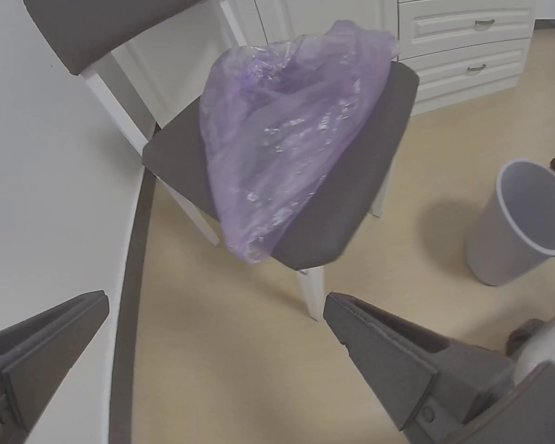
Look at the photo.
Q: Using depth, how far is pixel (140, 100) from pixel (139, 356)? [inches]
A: 31.4 in
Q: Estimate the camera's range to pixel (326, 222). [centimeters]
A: 23.1 cm
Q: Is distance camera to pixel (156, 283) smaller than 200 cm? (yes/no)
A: yes
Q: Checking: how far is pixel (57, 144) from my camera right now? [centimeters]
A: 45.0 cm
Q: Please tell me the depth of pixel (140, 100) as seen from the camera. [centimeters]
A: 60.2 cm
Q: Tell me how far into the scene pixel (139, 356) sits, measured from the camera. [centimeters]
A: 60.4 cm
